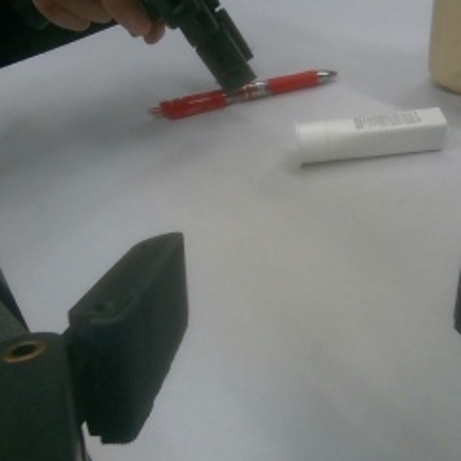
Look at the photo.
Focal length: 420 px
- Distance from the pen seen at <200, 102> to the white tube seen at <408, 131>? Answer in a sentence.
- My estimate is 0.160m.
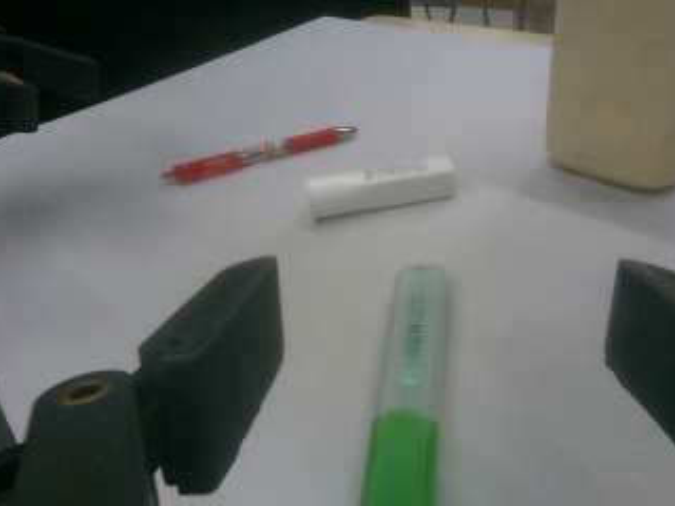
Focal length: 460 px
- Distance from the green highlighter seen at <401, 466> to the cup seen at <646, 53>? Answer in a sentence.
- My estimate is 0.214m.
